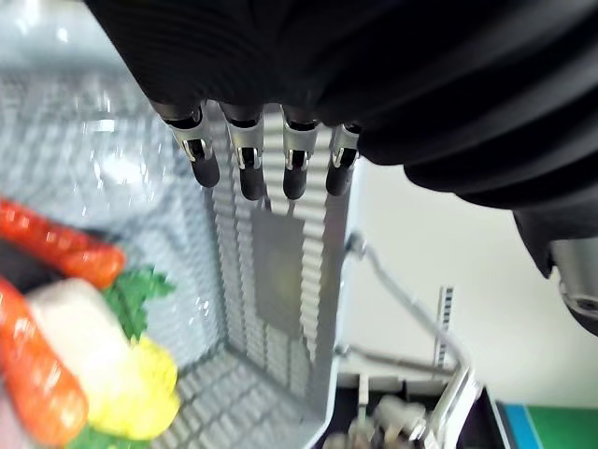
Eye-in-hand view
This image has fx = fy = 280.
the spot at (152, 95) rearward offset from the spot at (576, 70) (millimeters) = 42
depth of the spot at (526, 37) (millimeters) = 43
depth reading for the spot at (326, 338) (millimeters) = 285
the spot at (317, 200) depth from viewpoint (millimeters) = 245
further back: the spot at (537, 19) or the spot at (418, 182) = spot at (418, 182)
